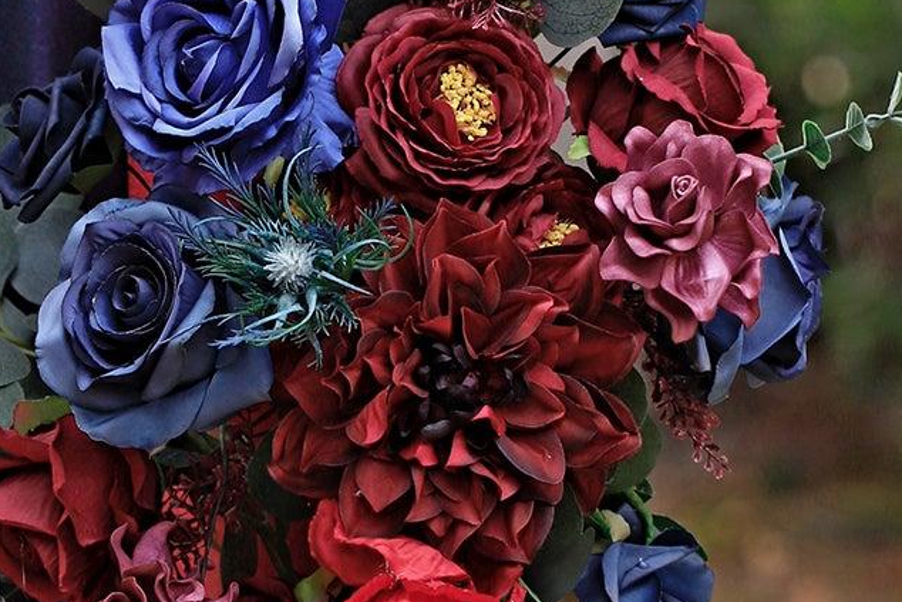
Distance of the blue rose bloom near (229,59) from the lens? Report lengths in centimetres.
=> That's 95.3 centimetres.
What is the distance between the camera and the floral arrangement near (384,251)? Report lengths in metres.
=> Roughly 0.950 metres from the viewpoint.
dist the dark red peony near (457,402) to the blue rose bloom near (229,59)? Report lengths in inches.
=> 5.6 inches or so.
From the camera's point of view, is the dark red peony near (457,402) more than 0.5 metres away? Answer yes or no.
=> Yes
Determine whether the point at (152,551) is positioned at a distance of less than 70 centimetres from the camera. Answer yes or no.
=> No
